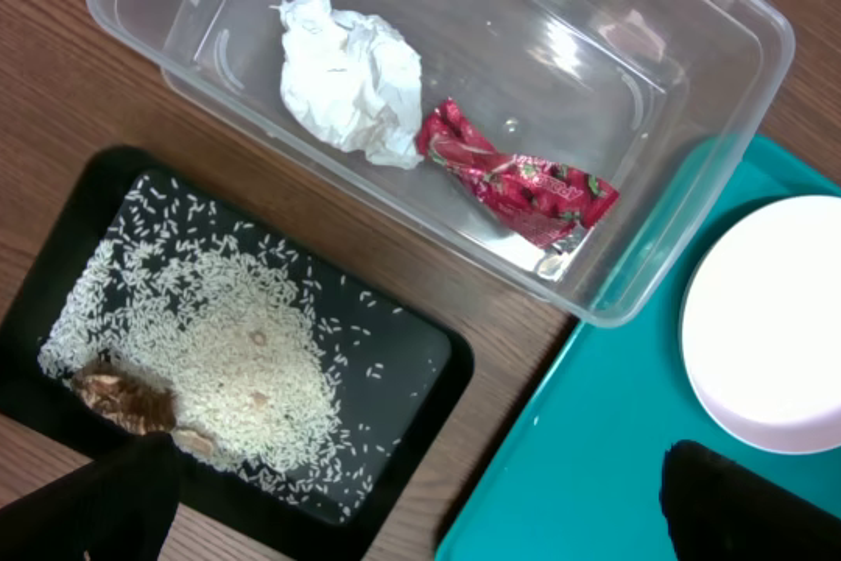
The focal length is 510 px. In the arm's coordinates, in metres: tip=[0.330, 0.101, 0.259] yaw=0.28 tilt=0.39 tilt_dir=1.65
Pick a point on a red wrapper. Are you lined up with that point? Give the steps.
Red wrapper: pixel (544, 197)
Spot straight below the gripper: (392, 301)
Error right in the image ≈ 0.091 m
Error up in the image ≈ 0.070 m
Image right, in the arm's axes = (cos(yaw), sin(yaw)) = (cos(0.28), sin(0.28)) = (0.961, 0.276)
Image up, in the arm's axes = (-sin(yaw), cos(yaw)) = (-0.276, 0.961)
Move = error right × image right + error up × image up = 0.091 × (0.961, 0.276) + 0.070 × (-0.276, 0.961) = (0.068, 0.092) m
Target = tip + move = (0.330, 0.101) + (0.068, 0.092) = (0.398, 0.193) m
Length of the move = √(0.068² + 0.092²) = 0.114 m
Lined up (within 0.02 m)? 0.114 ≥ 0.02, so no
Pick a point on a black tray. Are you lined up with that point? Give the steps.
Black tray: pixel (402, 404)
Spot straight below the gripper: (392, 301)
Error right in the image ≈ 0.008 m
Error up in the image ≈ -0.075 m
Image right, in the arm's axes = (cos(yaw), sin(yaw)) = (cos(0.28), sin(0.28)) = (0.961, 0.276)
Image up, in the arm's axes = (-sin(yaw), cos(yaw)) = (-0.276, 0.961)
Move = error right × image right + error up × image up = 0.008 × (0.961, 0.276) + (-0.075) × (-0.276, 0.961) = (0.028, -0.070) m
Target = tip + move = (0.330, 0.101) + (0.028, -0.070) = (0.358, 0.031) m
Length of the move = √(0.028² + (-0.070)²) = 0.075 m
Lined up (within 0.02 m)? 0.075 ≥ 0.02, so no
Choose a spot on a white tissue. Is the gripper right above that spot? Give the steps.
White tissue: pixel (351, 78)
Spot straight below the gripper: (392, 301)
Error right in the image ≈ -0.027 m
Error up in the image ≈ 0.139 m
Image right, in the arm's axes = (cos(yaw), sin(yaw)) = (cos(0.28), sin(0.28)) = (0.961, 0.276)
Image up, in the arm's axes = (-sin(yaw), cos(yaw)) = (-0.276, 0.961)
Move = error right × image right + error up × image up = -0.027 × (0.961, 0.276) + 0.139 × (-0.276, 0.961) = (-0.064, 0.126) m
Target = tip + move = (0.330, 0.101) + (-0.064, 0.126) = (0.266, 0.227) m
Length of the move = √((-0.064)² + 0.126²) = 0.141 m
Lined up (within 0.02 m)? 0.141 ≥ 0.02, so no
